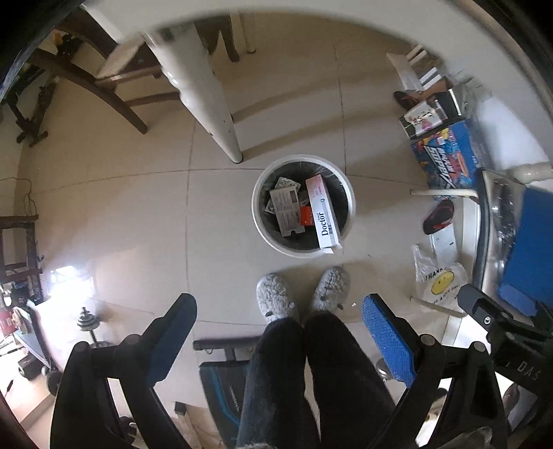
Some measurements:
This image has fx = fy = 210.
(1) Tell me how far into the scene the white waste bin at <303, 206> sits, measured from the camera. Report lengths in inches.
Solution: 23.6
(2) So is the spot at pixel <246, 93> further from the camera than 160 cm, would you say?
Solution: No.
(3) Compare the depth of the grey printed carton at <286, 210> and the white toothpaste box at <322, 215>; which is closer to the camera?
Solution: white toothpaste box
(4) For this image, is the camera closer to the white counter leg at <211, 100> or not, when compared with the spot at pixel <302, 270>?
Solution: Yes.
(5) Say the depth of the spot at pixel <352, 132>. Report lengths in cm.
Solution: 76.4
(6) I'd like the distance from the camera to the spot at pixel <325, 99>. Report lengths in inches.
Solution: 29.5
